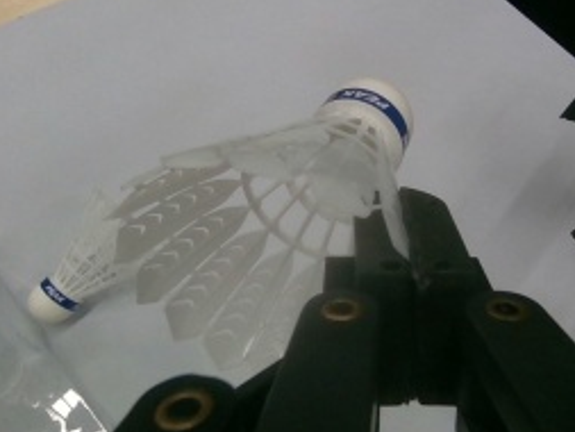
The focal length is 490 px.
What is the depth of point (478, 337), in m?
0.07
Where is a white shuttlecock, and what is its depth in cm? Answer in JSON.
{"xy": [87, 273], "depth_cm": 28.9}
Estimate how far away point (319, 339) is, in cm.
6.6
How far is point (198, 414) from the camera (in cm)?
5.6
